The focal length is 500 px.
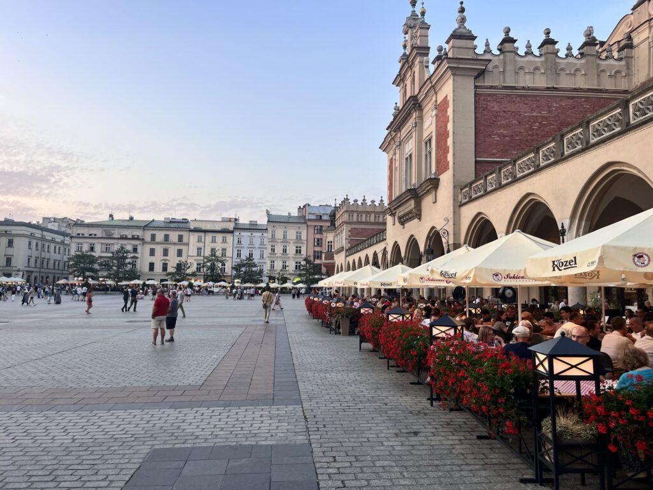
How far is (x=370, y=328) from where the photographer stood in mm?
12352

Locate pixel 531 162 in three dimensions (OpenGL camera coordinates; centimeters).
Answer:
(714, 288, -1730)

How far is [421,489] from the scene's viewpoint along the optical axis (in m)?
4.43

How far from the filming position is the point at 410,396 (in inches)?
324

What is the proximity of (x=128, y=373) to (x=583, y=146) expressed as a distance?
43.5ft

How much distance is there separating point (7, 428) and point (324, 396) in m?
4.39

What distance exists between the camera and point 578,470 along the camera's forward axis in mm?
4180

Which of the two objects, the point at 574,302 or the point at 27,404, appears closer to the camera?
the point at 27,404

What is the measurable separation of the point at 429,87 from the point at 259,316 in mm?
16059

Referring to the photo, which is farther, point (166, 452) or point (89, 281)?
point (89, 281)

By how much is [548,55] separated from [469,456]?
24277mm

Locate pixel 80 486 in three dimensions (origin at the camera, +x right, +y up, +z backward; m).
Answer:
(-2.20, -2.16, -4.45)

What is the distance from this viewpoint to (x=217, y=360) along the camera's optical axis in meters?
11.8

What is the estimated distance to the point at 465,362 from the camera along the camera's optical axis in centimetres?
598

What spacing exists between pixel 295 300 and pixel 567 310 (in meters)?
56.3

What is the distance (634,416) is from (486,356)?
202 centimetres

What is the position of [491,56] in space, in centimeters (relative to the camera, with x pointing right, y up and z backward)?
(801, 915, -2411)

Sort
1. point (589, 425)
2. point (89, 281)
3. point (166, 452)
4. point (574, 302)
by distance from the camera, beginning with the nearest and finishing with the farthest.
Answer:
point (589, 425)
point (166, 452)
point (574, 302)
point (89, 281)

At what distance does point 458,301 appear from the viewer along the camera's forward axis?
2206 centimetres

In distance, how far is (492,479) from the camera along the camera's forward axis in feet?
15.4

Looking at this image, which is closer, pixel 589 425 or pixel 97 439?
pixel 589 425

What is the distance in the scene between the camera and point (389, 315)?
12016mm

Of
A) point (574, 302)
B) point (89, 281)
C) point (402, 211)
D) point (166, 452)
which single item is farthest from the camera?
point (89, 281)
